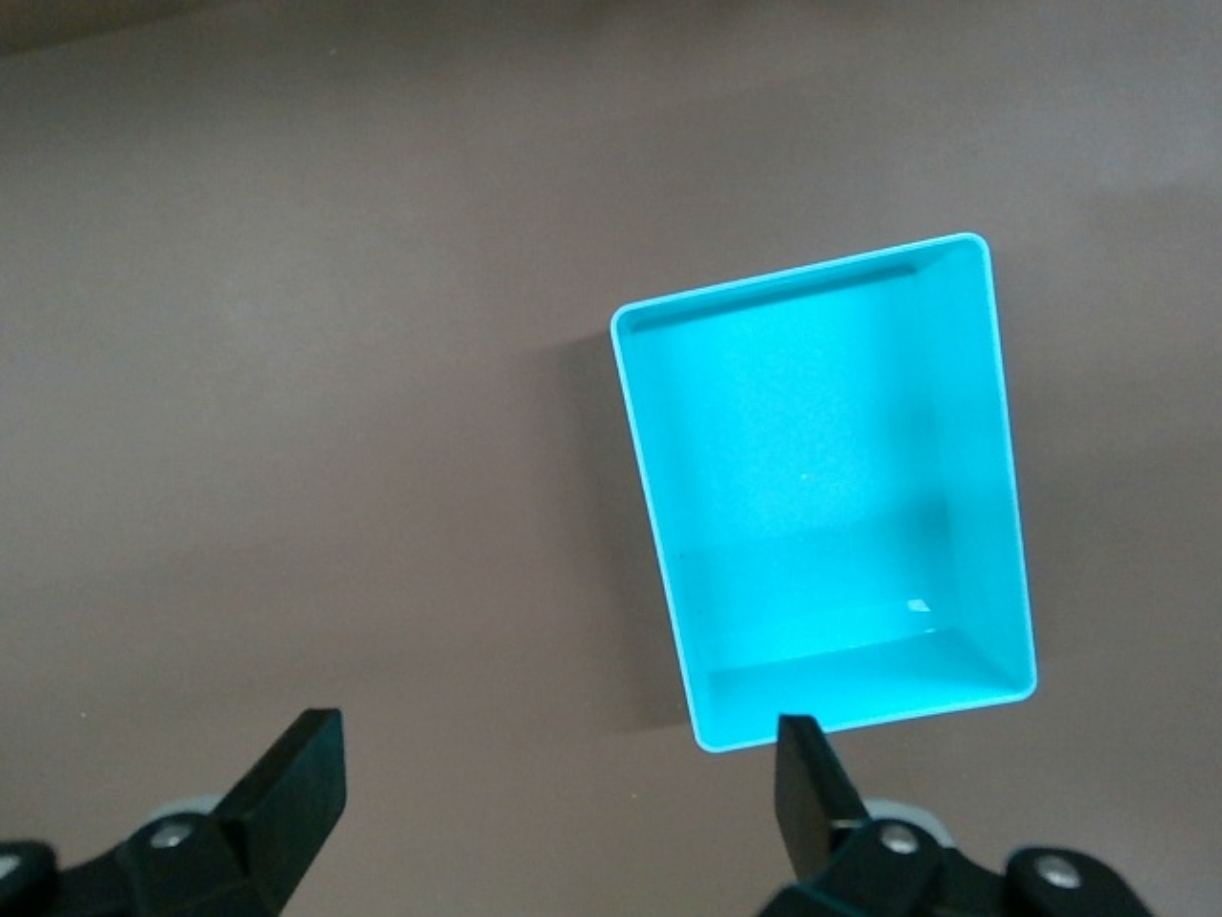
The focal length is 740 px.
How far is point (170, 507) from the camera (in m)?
0.61
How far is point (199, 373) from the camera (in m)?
0.59
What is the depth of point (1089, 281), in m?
0.55
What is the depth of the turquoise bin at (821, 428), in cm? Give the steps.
Physical size ≈ 26.2 cm
Edges: (654, 528), (1013, 462)
Apparent size = √((1013 − 654)² + (528 − 462)²) = 365 px
Distance from the camera = focal length × physical size ÷ apparent size = 740 × 26.2 ÷ 365 = 53.1 cm
